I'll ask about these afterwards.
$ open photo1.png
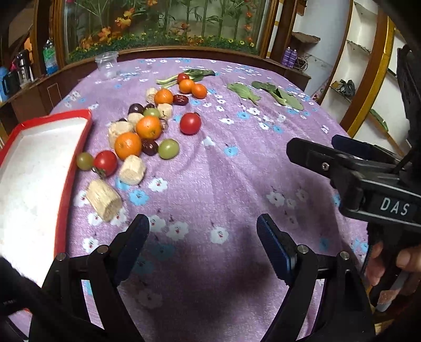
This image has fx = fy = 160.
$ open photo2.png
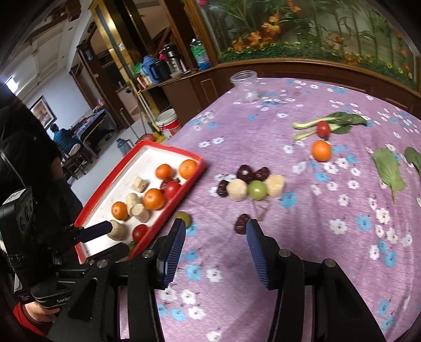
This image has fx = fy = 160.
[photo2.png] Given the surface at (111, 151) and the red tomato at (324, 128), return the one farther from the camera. the surface at (111, 151)
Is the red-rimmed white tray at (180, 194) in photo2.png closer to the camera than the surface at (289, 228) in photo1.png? no
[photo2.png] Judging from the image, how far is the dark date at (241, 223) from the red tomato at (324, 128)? 23.4 cm
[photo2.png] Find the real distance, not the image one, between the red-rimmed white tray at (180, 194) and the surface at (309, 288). 22.6 cm
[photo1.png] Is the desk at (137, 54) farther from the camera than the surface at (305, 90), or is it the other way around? the surface at (305, 90)
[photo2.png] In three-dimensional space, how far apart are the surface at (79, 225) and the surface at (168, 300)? 28.6 cm
